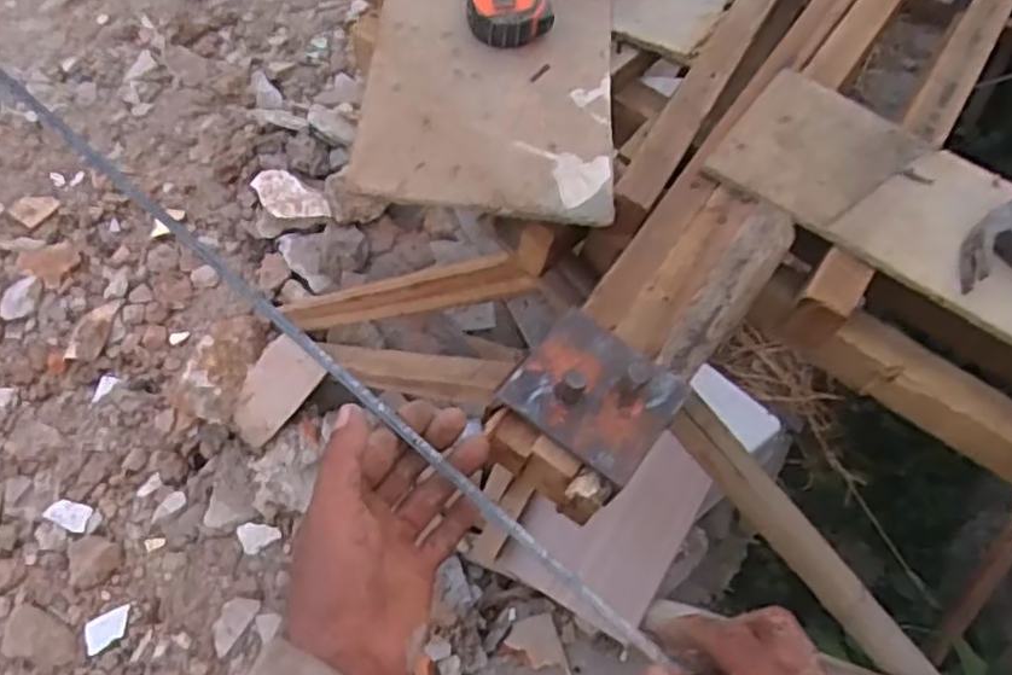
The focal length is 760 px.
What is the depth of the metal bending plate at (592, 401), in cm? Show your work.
Edge pixels: (533, 348), (656, 441)
True size ≈ 9.9 cm
Size in the image = √((656 − 533)² + (441 − 348)²) = 154 px
Distance = focal length × true size / size in the image = 760 × 9.9 / 154 = 48.9 cm
